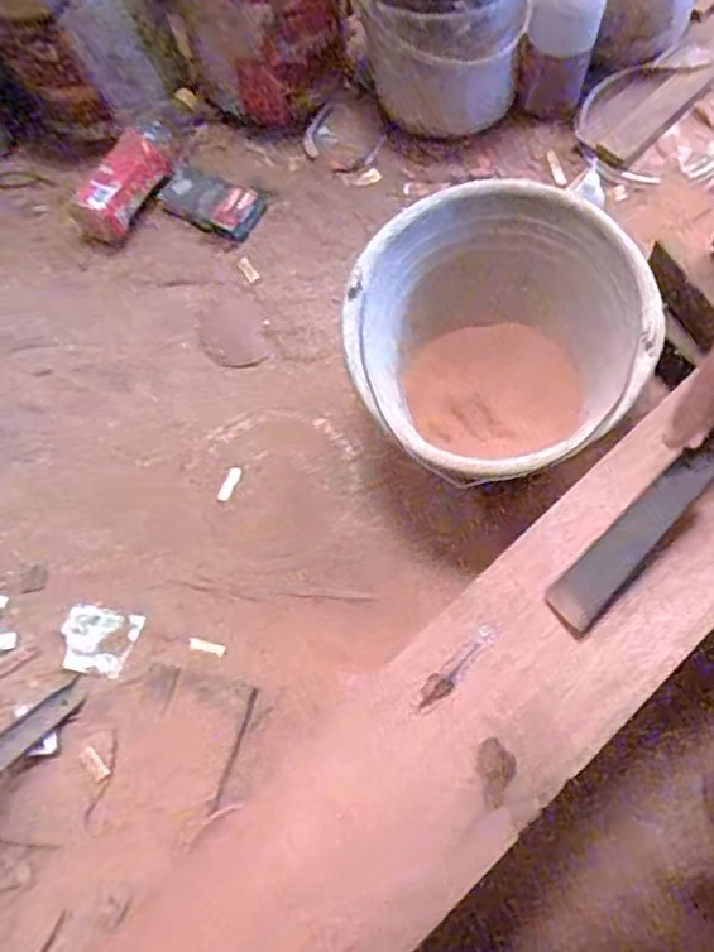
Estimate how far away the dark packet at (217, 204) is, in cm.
82.4
